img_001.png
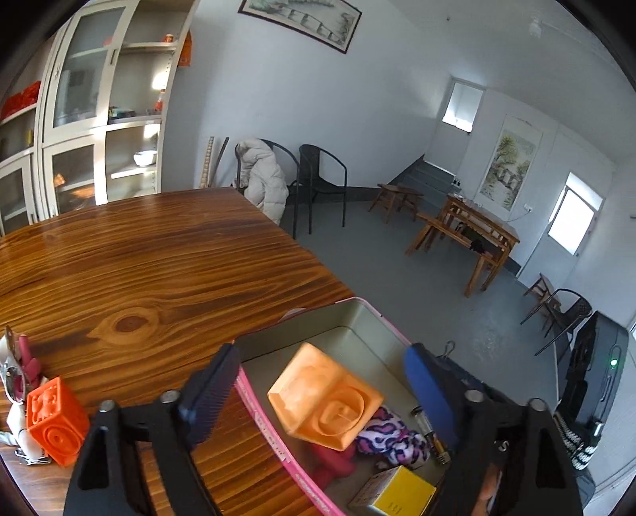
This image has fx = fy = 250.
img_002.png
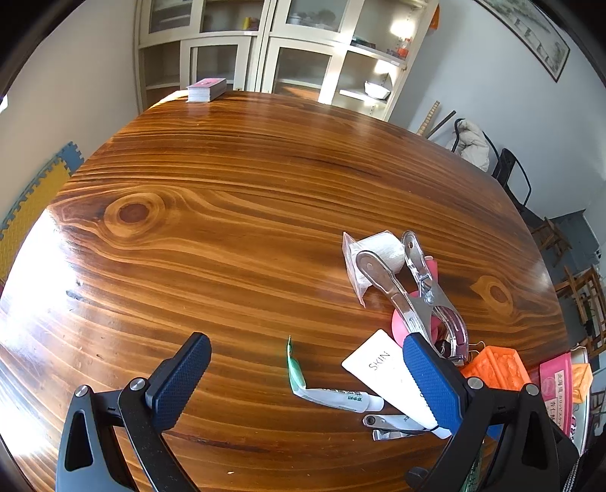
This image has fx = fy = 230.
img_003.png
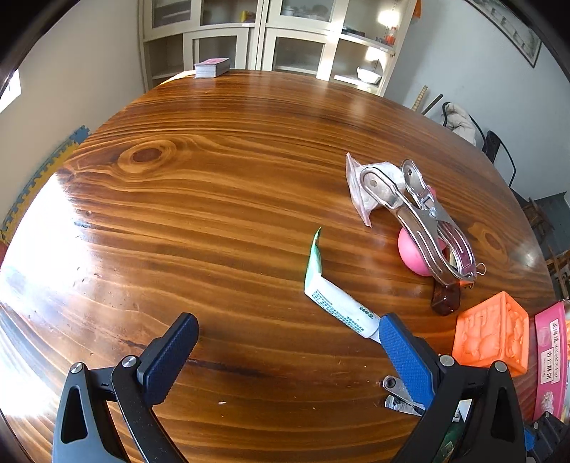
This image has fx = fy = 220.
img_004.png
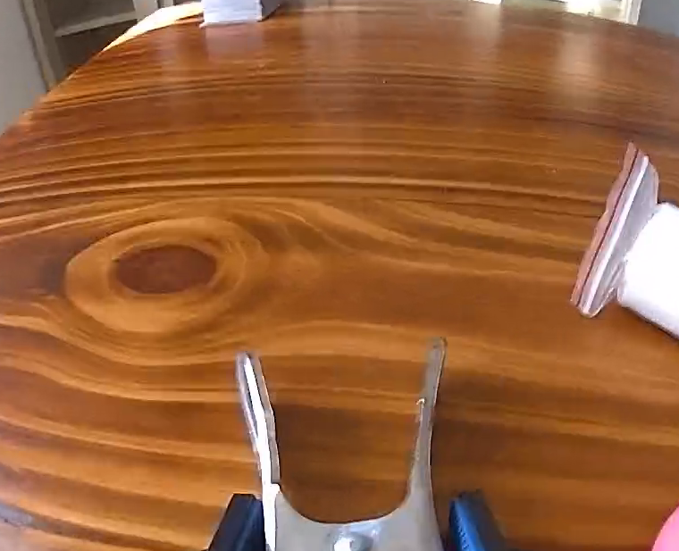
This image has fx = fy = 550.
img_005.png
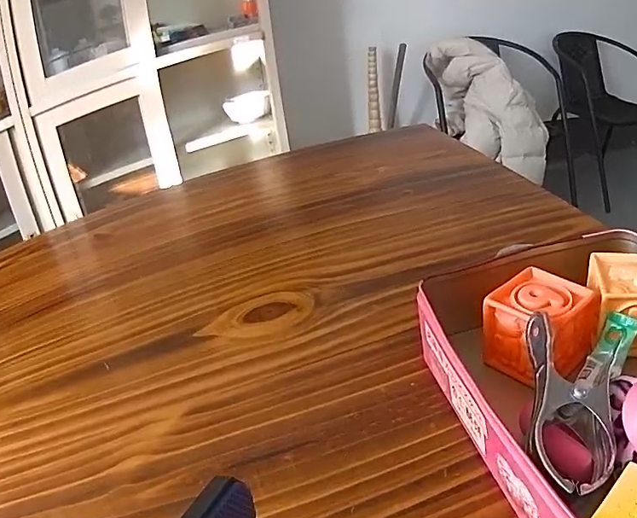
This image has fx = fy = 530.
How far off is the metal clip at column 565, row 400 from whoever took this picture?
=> 220 millimeters
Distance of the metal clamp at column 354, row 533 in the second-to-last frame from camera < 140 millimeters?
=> yep
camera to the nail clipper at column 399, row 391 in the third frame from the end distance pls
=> 109 millimeters
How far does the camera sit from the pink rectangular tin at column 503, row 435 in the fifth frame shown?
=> 213 millimeters
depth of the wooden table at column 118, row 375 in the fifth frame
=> 414 millimeters
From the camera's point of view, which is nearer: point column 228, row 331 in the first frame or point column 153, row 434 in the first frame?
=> point column 153, row 434 in the first frame
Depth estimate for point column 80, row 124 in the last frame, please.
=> 1565 millimeters
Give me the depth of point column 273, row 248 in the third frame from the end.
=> 153 millimeters
